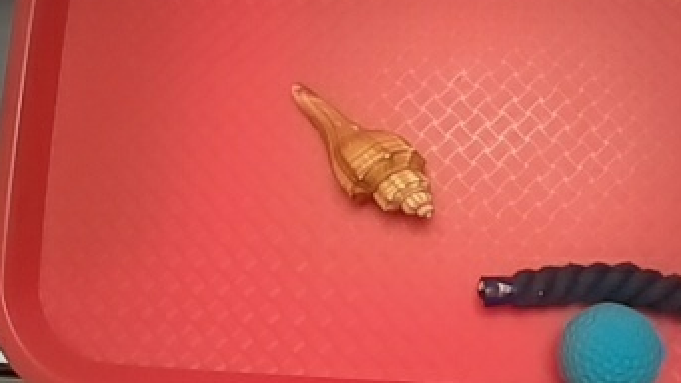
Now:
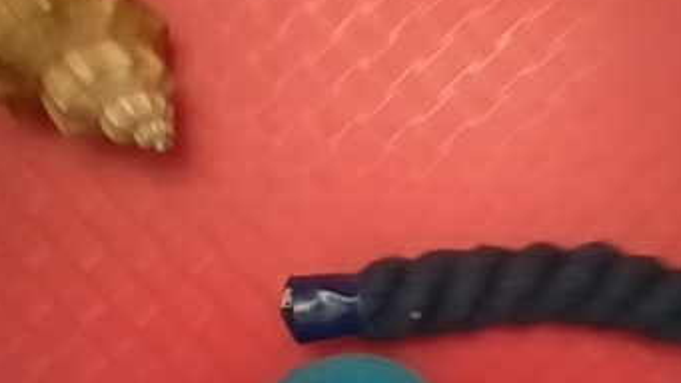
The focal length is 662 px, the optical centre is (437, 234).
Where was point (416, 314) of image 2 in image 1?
[541, 293]
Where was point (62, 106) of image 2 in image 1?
[390, 198]
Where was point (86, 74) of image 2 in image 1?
[401, 184]
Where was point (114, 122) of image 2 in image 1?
[411, 205]
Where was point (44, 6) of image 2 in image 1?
[386, 156]
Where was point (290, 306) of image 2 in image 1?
[483, 289]
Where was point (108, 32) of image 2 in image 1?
[408, 165]
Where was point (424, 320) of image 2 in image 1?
[544, 296]
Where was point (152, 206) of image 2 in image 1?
[412, 243]
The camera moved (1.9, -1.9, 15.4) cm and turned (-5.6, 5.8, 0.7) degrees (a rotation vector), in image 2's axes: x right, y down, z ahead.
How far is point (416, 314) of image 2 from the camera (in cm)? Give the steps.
In image 1: (541, 293)
Lens distortion: small
Without the rotation = (541, 293) rotated by (5.6, -5.8, -0.7) degrees = (473, 227)
Shift in y = 227 - 314 = -87 px
Pixels from centre = 227 - 234 = -7 px
Depth = (focal length * move down - pixels from centre * move ahead) / shift = (662 * (-1.9) - (-7) * 15.4) / (-87) = (-1257.8 - (-107.8)) / (-87) = -1150 / (-87) = 13.2 cm
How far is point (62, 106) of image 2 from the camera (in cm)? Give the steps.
In image 1: (390, 198)
Lens distortion: too large to triangulate
Depth ~ 11.4 cm
